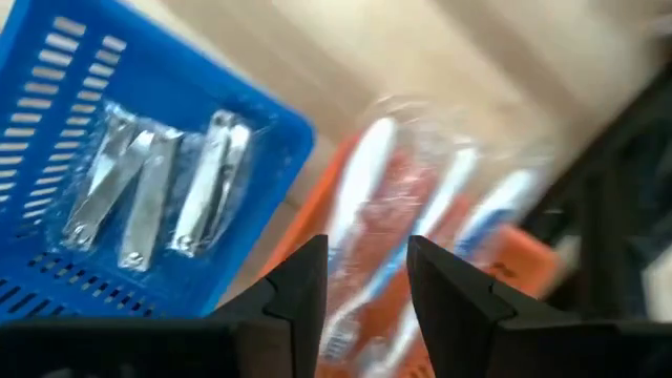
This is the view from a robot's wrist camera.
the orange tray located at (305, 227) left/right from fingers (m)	0.02 left
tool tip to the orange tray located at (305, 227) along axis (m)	0.03
